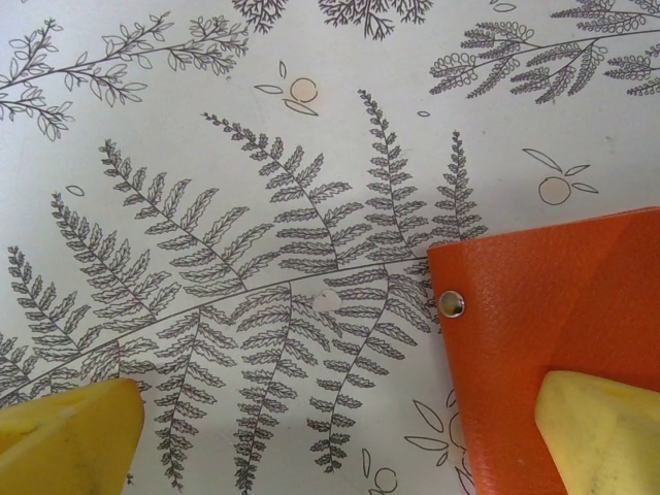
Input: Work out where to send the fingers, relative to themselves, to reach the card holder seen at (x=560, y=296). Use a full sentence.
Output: That's 52 millimetres to the right, 20 millimetres up and 11 millimetres forward.
